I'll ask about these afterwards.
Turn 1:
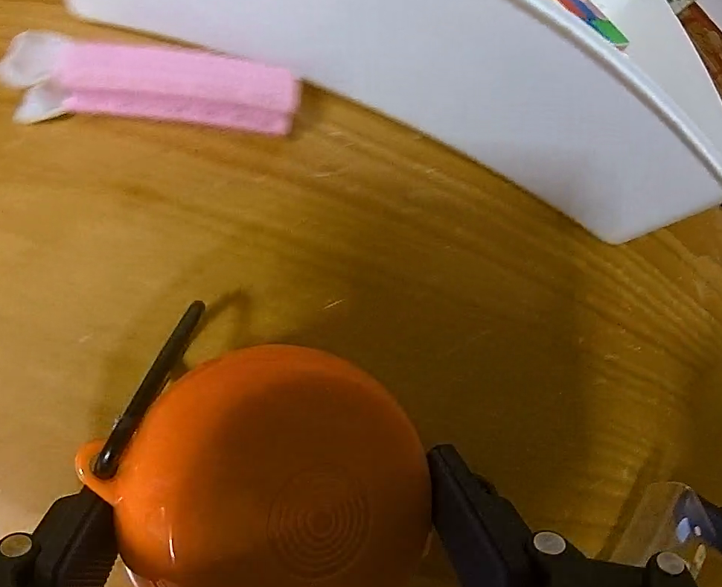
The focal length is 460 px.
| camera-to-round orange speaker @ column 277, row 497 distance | 8.3cm |
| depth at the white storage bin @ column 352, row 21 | 13.5cm |
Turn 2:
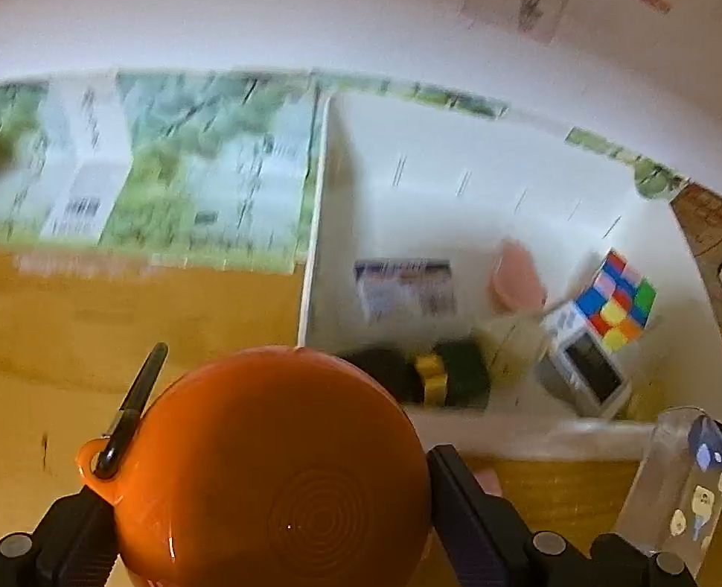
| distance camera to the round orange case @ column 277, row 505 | 8.3cm |
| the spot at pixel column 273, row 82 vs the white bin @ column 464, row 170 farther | the white bin @ column 464, row 170 |
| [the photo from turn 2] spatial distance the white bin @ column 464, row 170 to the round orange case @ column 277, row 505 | 33.8cm |
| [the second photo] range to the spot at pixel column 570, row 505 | 26.4cm |
